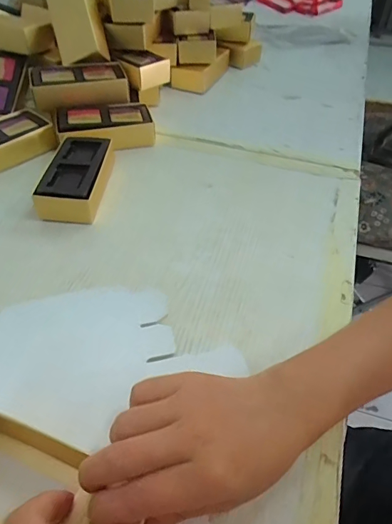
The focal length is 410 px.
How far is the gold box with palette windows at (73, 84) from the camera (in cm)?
52.5
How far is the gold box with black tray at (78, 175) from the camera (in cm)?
44.5
